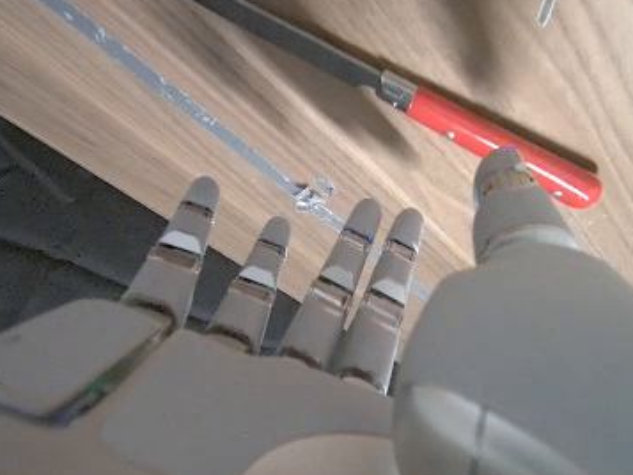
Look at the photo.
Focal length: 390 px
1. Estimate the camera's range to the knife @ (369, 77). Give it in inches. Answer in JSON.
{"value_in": 6.4}
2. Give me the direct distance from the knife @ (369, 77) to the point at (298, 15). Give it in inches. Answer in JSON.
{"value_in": 1.3}
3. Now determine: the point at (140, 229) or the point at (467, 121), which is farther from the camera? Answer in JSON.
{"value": "point at (140, 229)"}
